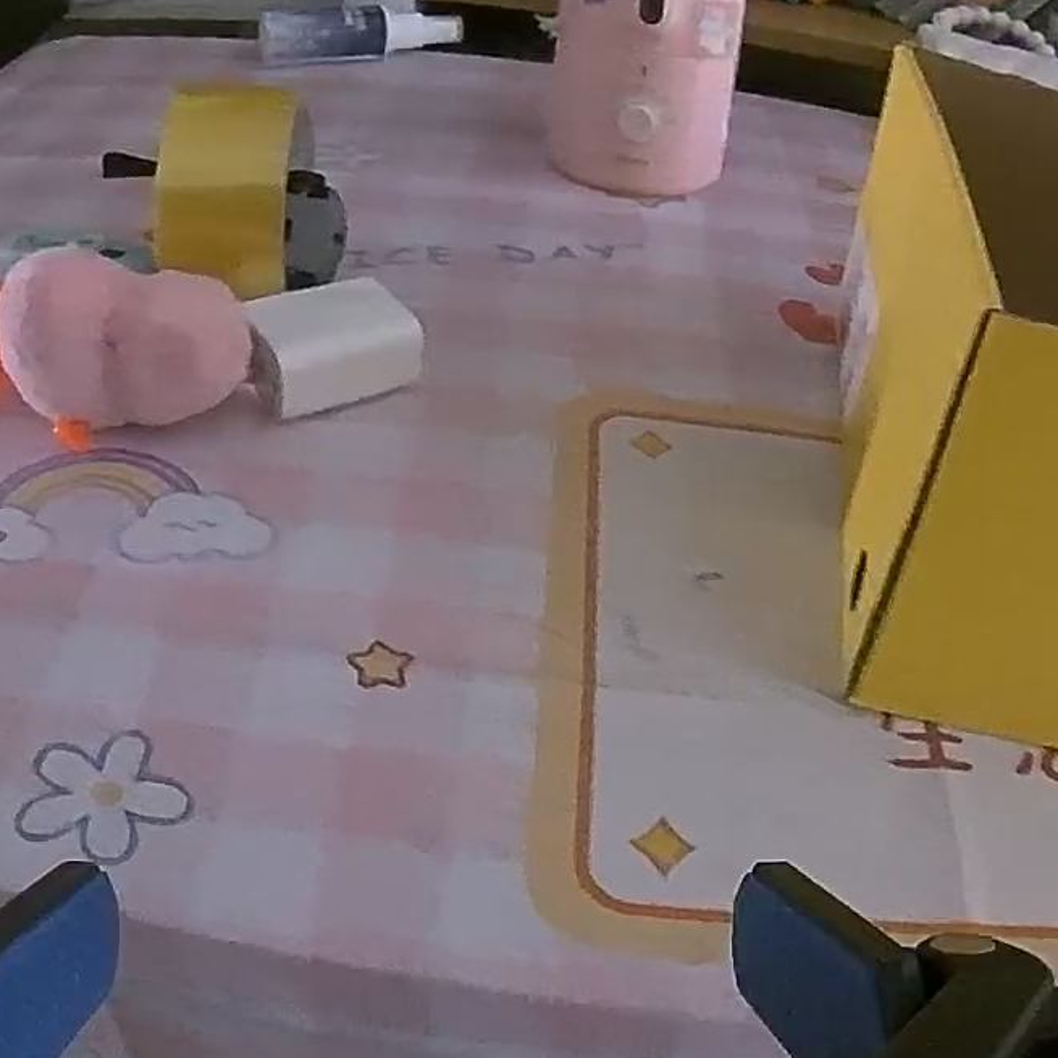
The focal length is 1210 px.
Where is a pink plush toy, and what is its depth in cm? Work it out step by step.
Pixel: (99, 341)
Edges: (75, 246), (124, 424)
Size in pixels = sqrt((124 - 75)**2 + (424 - 246)**2) = 185 px
Real size ~ 5.6 cm
Depth = focal length * real size / size in pixels = 1210 * 5.6 / 185 = 36.6 cm
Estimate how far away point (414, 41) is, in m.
0.65
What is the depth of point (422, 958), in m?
0.24
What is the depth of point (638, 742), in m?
0.29
